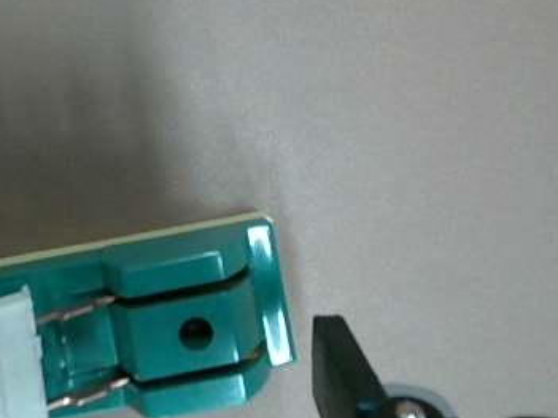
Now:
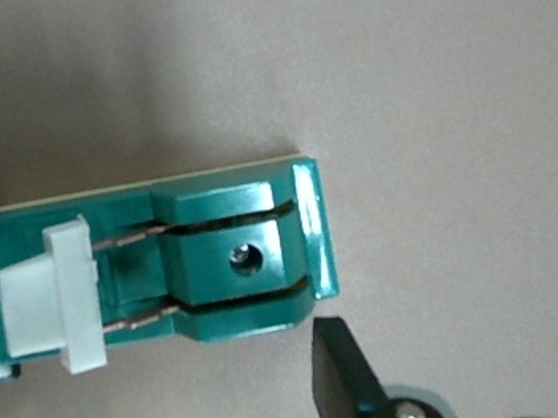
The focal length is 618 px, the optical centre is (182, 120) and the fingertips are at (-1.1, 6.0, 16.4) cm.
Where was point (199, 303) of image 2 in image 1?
[148, 378]
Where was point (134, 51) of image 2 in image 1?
[102, 103]
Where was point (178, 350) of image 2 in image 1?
out of view
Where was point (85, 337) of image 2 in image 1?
[28, 417]
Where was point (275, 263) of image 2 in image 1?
[226, 336]
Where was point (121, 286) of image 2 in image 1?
[70, 357]
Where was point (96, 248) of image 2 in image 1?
[41, 322]
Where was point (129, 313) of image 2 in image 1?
[78, 386]
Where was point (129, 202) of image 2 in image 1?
[79, 269]
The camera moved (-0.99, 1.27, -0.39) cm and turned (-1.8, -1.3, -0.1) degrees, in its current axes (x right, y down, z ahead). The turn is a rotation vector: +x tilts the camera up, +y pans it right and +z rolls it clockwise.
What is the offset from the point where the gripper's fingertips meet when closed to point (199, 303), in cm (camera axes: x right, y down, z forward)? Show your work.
Same point in image 1: (148, 378)
Lens distortion: small
With the camera's turn undone = (148, 378) rotated by (1.8, 1.3, 0.1) degrees = (162, 355)
Shift in y = 355 − 303 = 52 px
Pixels from centre = 355 − 120 = 235 px
Depth = (focal length × move down − pixels from centre × move ahead) ÷ shift = (618 × 1.27 − 235 × (-0.39)) ÷ 52 = (784.86 − (-91.65)) ÷ 52 = 876.51 ÷ 52 = 16.9 cm
Right of the camera = (x − centre x) × depth ÷ focal length = (199 − 182) × 16.9 ÷ 618 = 0.5 cm
Down from the camera = (y − centre y) × depth ÷ focal length = (303 − 120) × 16.9 ÷ 618 = 5.0 cm
From the fingertips = (right, down, depth) − fingertips = (0.5, 5.0, 16.9) − (-1.1, 6.0, 16.4) = (1.6, -1.0, 0.5) cm
Would the fingertips close on that exact spot? maybe
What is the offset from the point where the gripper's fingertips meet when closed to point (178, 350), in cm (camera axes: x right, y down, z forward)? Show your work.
Same point in image 1: out of view, so can't triangulate
Depth by eye ≈ 21.0 cm
Right of the camera = (x − centre x) × depth ÷ focal length = (178 − 182) × 21.0 ÷ 618 = -0.1 cm
Down from the camera = (y − centre y) × depth ÷ focal length = (350 − 120) × 21.0 ÷ 618 = 7.8 cm
From the fingertips = (right, down, depth) − fingertips = (-0.1, 7.8, 21.0) − (-1.1, 6.0, 16.4) = (1.0, 1.8, 4.6) cm
Would the fingertips close on that exact spot? no
